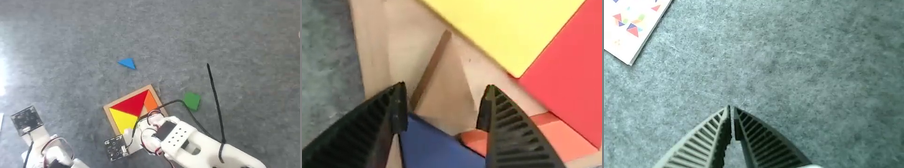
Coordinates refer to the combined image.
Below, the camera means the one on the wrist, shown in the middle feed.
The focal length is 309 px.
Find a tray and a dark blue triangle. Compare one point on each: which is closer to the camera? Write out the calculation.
Tray: at (360, 18), depth ≈ 11.1 cm
Dark blue triangle: at (436, 161), depth ≈ 13.9 cm
Depths: 11.1 < 13.9
Closer to the camera: tray
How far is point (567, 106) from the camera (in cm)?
15.2
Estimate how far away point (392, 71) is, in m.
0.13
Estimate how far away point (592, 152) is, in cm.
16.9
